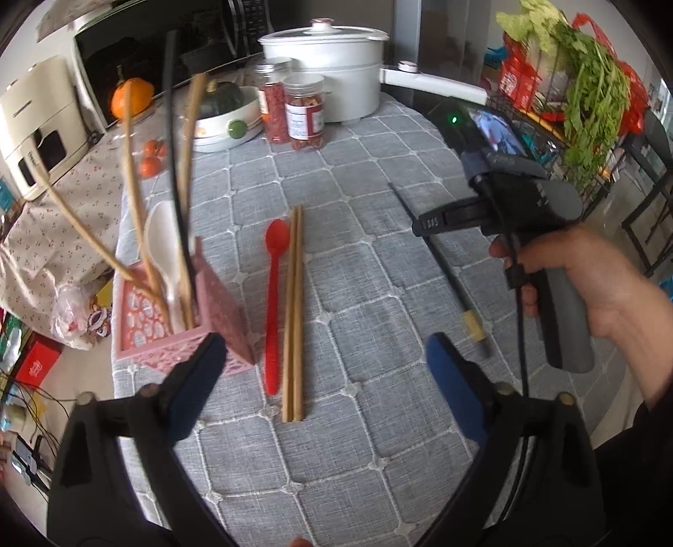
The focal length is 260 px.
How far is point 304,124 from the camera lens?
33.8 cm

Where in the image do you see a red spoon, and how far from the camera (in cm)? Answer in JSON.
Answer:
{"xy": [274, 303], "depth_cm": 23.7}

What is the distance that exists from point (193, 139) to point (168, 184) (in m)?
0.316

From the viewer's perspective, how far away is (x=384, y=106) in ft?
1.534

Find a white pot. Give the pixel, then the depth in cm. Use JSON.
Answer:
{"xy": [332, 72], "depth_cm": 32.5}

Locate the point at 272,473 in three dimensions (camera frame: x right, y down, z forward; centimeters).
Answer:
(-4.2, 16.7, 15.3)

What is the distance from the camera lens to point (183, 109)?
0.449 m

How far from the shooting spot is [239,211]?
0.314 m

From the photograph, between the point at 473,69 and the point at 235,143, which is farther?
the point at 473,69

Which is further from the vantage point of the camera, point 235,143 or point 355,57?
point 235,143

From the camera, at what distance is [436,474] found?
14.2 cm

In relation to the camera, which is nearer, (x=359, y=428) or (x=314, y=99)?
(x=359, y=428)

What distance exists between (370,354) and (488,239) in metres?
0.202

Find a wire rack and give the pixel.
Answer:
(601, 188)

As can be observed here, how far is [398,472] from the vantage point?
0.149 m

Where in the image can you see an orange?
(133, 99)

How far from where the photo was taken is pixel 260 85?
31.4cm

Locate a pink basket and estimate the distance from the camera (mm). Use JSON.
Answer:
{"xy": [182, 337], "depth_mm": 125}

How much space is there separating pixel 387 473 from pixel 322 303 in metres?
0.164

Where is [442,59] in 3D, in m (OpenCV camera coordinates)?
(0.344, -0.603, 0.518)

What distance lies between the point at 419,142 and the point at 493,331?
32.8 centimetres

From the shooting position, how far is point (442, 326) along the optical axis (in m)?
0.219
